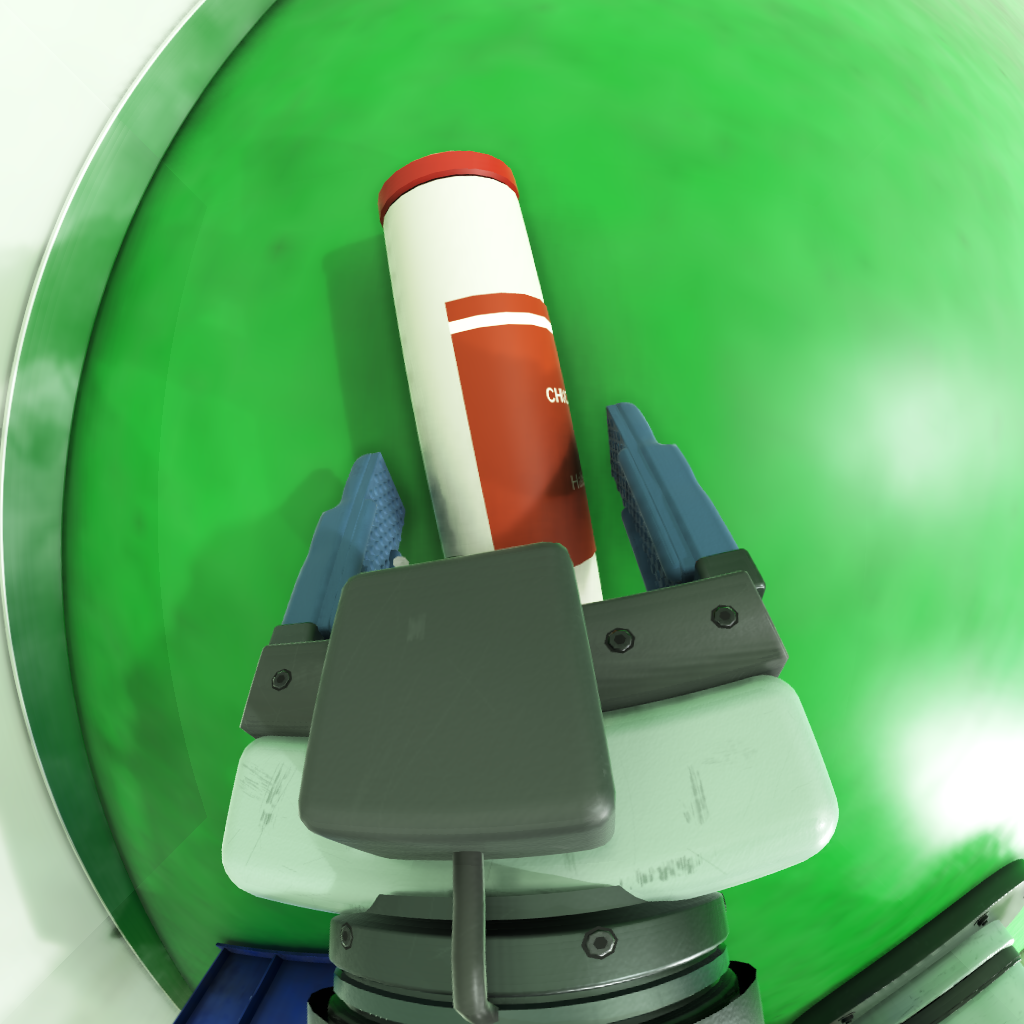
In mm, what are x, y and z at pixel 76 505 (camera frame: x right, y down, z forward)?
(-305, -5, 211)

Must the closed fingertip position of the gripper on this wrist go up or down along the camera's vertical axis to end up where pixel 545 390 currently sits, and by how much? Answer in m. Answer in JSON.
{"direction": "up", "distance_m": 0.020}

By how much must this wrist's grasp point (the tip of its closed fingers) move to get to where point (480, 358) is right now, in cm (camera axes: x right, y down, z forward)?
(-0.5, -2.8, -2.7)

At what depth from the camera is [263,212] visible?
0.593ft

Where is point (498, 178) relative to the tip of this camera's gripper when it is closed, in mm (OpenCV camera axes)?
(0, -102, -25)

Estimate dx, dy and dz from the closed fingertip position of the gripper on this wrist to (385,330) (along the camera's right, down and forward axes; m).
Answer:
(-0.052, -0.063, 0.027)

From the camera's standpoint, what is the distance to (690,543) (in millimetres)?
91

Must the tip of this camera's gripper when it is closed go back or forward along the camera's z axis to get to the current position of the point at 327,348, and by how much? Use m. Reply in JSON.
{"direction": "forward", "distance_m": 0.030}

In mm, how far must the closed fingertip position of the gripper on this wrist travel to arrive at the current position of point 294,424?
106

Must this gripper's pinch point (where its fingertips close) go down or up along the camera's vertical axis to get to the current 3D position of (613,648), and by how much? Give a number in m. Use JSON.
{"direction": "down", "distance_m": 0.039}

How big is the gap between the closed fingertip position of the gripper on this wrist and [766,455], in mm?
120

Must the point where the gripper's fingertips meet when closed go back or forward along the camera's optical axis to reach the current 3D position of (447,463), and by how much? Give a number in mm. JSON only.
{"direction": "back", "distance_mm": 18}

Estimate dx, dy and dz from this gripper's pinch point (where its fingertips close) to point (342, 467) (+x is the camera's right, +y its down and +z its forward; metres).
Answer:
(-0.071, -0.002, 0.035)

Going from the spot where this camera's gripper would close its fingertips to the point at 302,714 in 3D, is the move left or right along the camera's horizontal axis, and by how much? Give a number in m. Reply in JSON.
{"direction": "left", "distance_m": 0.031}

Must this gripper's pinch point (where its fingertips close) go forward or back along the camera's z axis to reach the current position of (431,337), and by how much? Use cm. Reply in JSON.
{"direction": "back", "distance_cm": 2.4}

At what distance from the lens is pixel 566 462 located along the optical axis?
0.470 feet

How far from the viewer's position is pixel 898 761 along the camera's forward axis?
7.42 inches

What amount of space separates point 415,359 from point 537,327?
0.135 feet

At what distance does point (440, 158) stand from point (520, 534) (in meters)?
0.133

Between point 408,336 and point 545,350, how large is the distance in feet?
0.151
